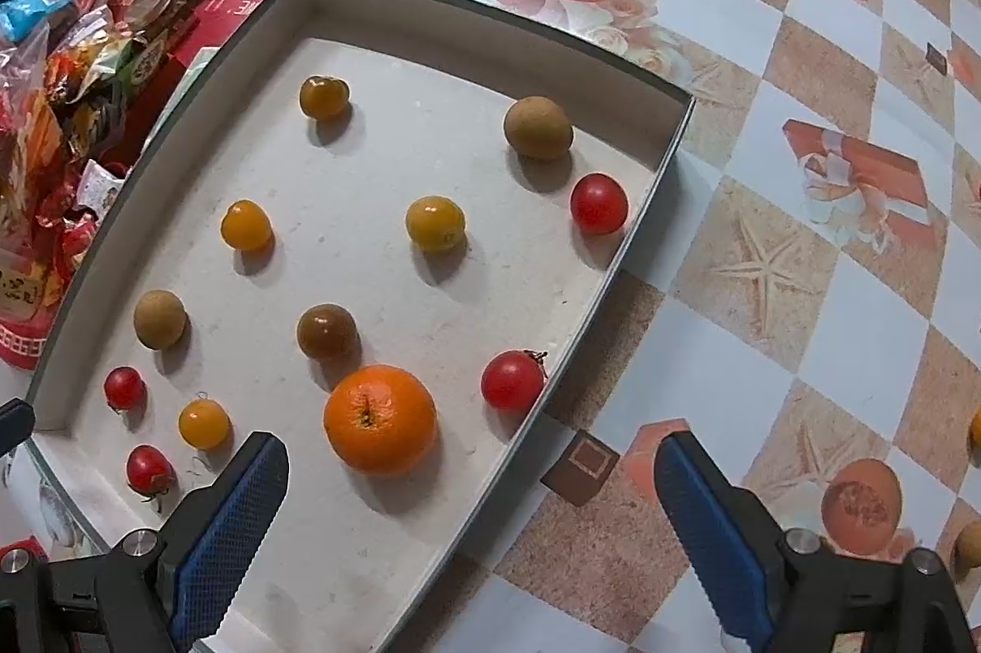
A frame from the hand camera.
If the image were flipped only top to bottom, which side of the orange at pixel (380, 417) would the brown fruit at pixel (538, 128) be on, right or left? Right
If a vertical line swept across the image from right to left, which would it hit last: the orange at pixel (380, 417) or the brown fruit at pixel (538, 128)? The orange
